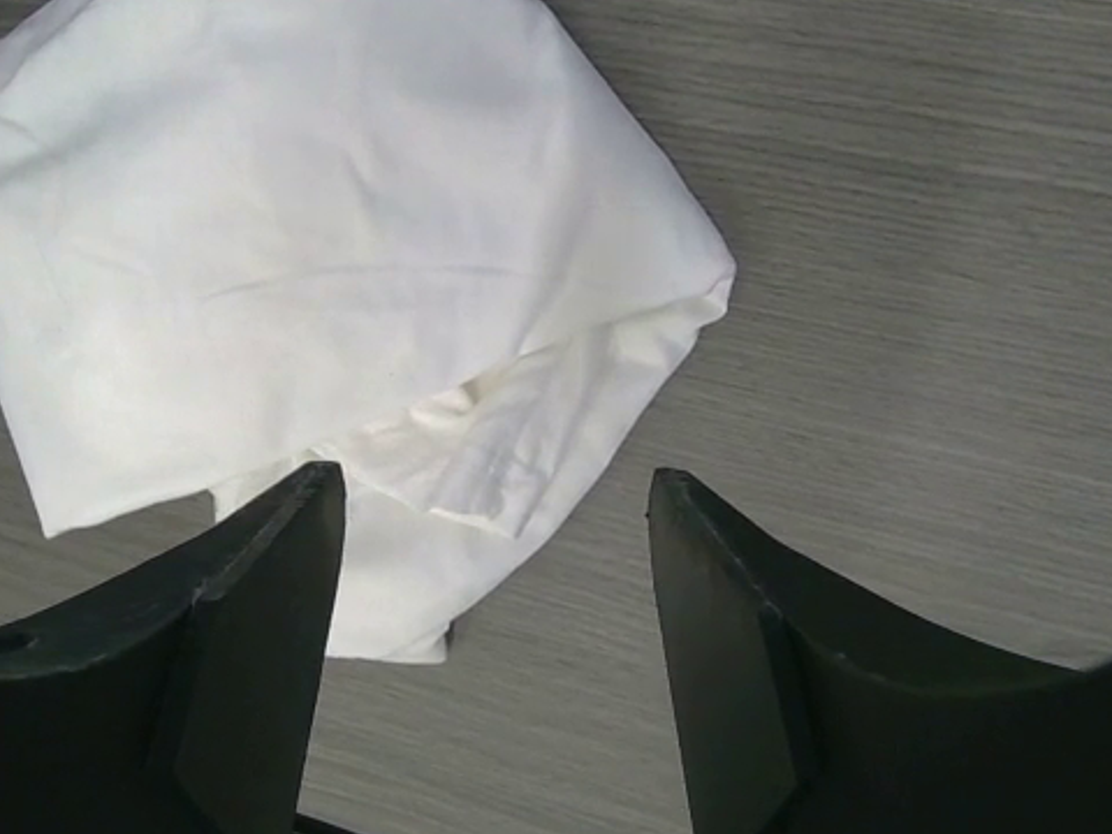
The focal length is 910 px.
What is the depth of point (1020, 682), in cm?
4.2
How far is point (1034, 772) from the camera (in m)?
0.046
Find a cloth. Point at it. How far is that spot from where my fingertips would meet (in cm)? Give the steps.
Where the fingertips would meet: at (491, 481), depth ≈ 14.9 cm
Cloth: at (290, 193), depth ≈ 26.1 cm
Ahead = object depth - fingertip depth = 26.1 - 14.9 = 11.2 cm
Right of the fingertips ≈ -6.0 cm
Down from the fingertips ≈ -6.9 cm
Straight-line distance = √(ahead² + right² + down²) = √(11.2² + (-6.0)² + (-6.9)²) = 14.5 cm
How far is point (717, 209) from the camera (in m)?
0.285
